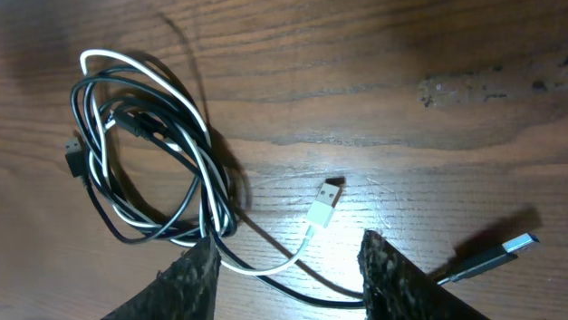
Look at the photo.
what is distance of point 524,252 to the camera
About 15.0 centimeters.
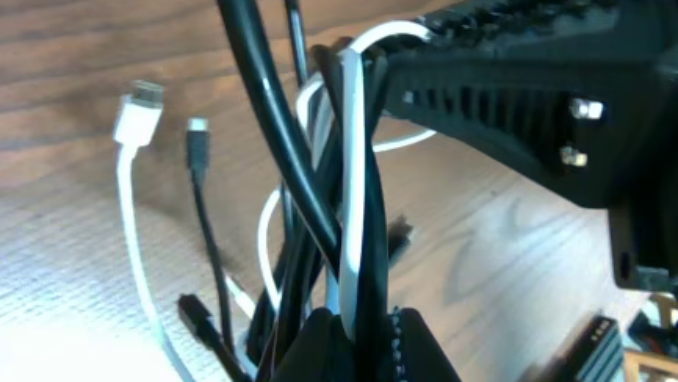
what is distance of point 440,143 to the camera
About 40.3 centimeters.
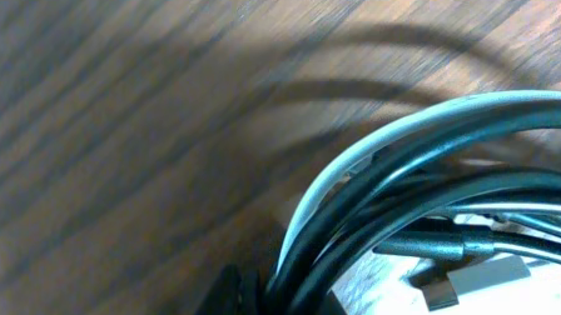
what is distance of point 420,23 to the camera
About 9.4 centimeters.
